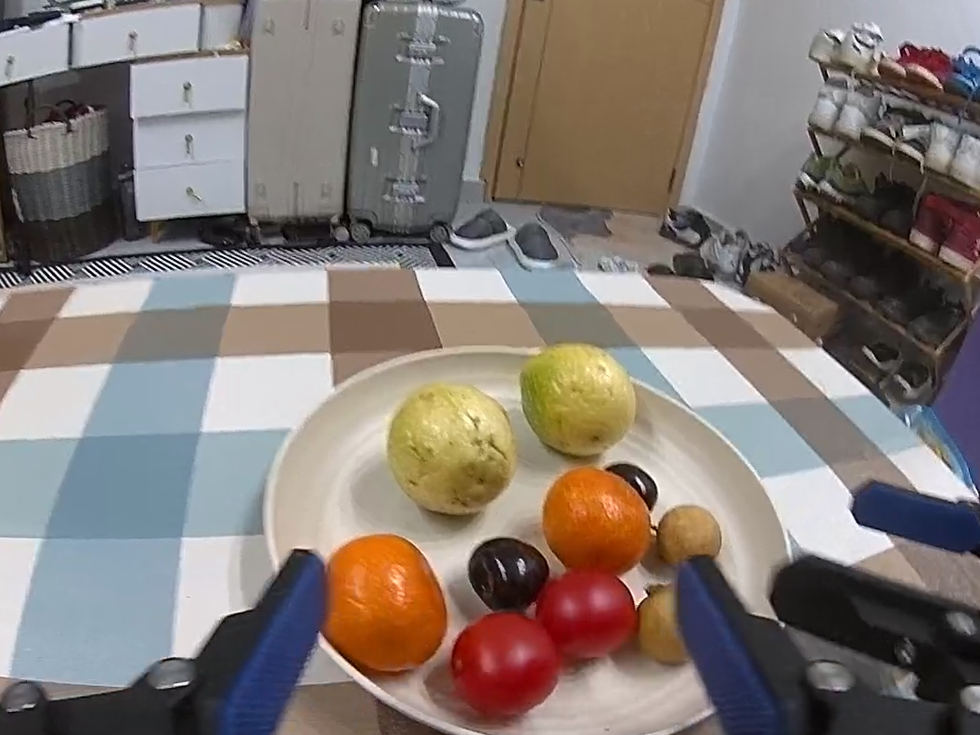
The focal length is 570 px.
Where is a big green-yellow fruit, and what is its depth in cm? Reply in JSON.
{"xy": [575, 389], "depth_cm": 26.6}
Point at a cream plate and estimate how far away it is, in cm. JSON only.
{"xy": [328, 489], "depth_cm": 24.1}
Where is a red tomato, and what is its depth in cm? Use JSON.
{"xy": [504, 661], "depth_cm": 16.2}
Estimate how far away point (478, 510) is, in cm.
23.4
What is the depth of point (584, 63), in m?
2.060
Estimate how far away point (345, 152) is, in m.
1.581
